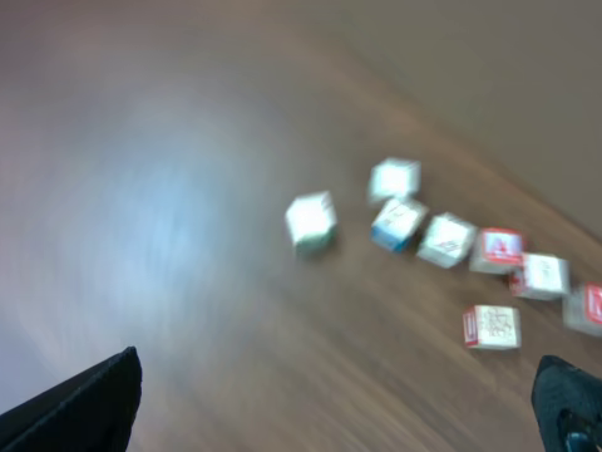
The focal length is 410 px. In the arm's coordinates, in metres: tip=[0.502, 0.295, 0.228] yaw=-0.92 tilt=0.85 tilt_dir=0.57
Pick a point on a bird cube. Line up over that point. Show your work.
Bird cube: pixel (489, 320)
Spot straight below the gripper: (311, 395)
Gap right in the picture ≈ 0.133 m
Gap up in the picture ≈ 0.053 m
Picture right, in the arm's axes = (cos(yaw), sin(yaw)) = (cos(-0.92), sin(-0.92)) = (0.606, -0.796)
Picture up, in the arm's axes = (-sin(yaw), cos(yaw)) = (0.796, 0.606)
Move = gap right · picture right + gap up · picture up = 0.133 · (0.606, -0.796) + 0.053 · (0.796, 0.606) = (0.123, -0.074) m
New position = tip + move = (0.502, 0.295) + (0.123, -0.074) = (0.625, 0.221) m
Length of the move = √(0.123² + (-0.074)²) = 0.144 m
Lined up before moving (within 0.02 m)? 0.144 ≥ 0.02, so no
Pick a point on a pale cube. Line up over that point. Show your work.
Pale cube: pixel (498, 244)
Spot straight below the gripper: (311, 395)
Gap right in the picture ≈ 0.149 m
Gap up in the picture ≈ 0.115 m
Picture right, in the arm's axes = (cos(yaw), sin(yaw)) = (cos(-0.92), sin(-0.92)) = (0.606, -0.796)
Picture up, in the arm's axes = (-sin(yaw), cos(yaw)) = (0.796, 0.606)
Move = gap right · picture right + gap up · picture up = 0.149 · (0.606, -0.796) + 0.115 · (0.796, 0.606) = (0.182, -0.049) m
New position = tip + move = (0.502, 0.295) + (0.182, -0.049) = (0.684, 0.246) m
Length of the move = √(0.182² + (-0.049)²) = 0.188 m
Lined up before moving (within 0.02 m)? 0.188 ≥ 0.02, so no
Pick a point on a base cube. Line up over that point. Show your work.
Base cube: pixel (448, 239)
Spot straight below the gripper: (311, 395)
Gap right in the picture ≈ 0.109 m
Gap up in the picture ≈ 0.120 m
Picture right, in the arm's axes = (cos(yaw), sin(yaw)) = (cos(-0.92), sin(-0.92)) = (0.606, -0.796)
Picture up, in the arm's axes = (-sin(yaw), cos(yaw)) = (0.796, 0.606)
Move = gap right · picture right + gap up · picture up = 0.109 · (0.606, -0.796) + 0.120 · (0.796, 0.606) = (0.162, -0.014) m
New position = tip + move = (0.502, 0.295) + (0.162, -0.014) = (0.664, 0.281) m
Length of the move = √(0.162² + (-0.014)²) = 0.163 m
Lined up before moving (within 0.02 m)? 0.163 ≥ 0.02, so no
